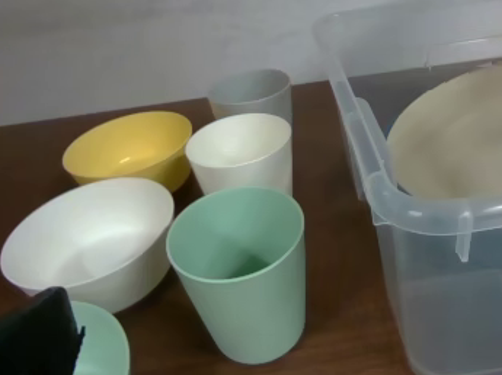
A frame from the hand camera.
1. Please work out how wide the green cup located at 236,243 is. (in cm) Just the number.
6.4
